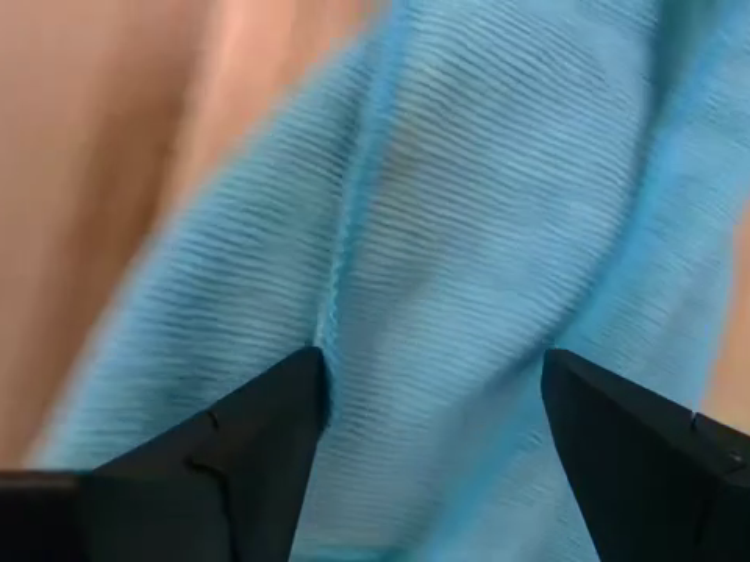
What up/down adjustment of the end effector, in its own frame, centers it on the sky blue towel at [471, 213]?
up by 0.032 m
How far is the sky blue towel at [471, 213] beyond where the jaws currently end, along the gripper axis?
~0.017 m
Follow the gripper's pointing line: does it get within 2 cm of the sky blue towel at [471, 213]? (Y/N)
N
